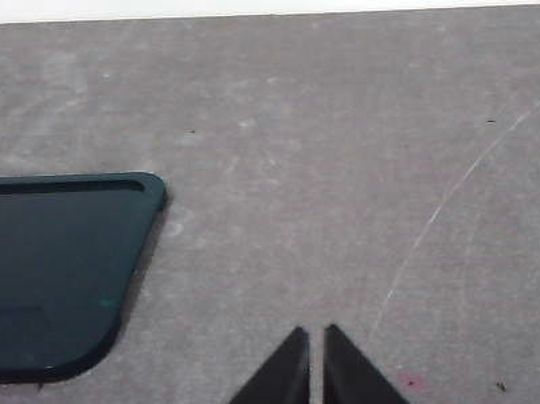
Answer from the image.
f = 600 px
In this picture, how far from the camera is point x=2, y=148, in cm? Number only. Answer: 45.9
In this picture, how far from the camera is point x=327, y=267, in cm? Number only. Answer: 32.0
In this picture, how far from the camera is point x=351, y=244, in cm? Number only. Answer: 33.4
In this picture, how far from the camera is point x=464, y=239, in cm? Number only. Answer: 33.1
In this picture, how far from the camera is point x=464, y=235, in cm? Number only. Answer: 33.4
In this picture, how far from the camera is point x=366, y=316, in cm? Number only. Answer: 28.8
